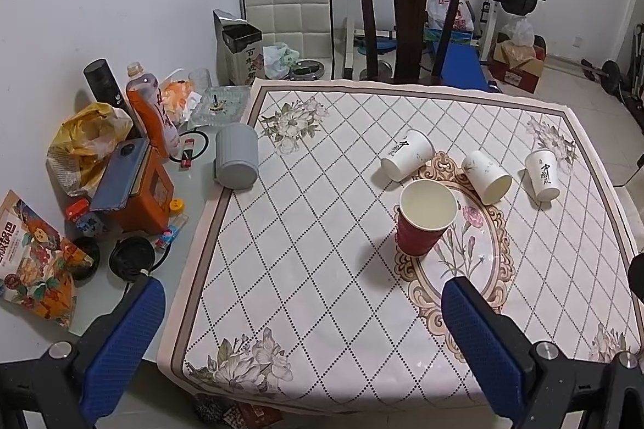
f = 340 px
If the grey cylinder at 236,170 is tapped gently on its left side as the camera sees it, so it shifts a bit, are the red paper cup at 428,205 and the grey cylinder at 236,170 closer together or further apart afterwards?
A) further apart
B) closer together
B
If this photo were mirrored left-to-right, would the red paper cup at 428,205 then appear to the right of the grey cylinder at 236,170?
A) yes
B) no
B
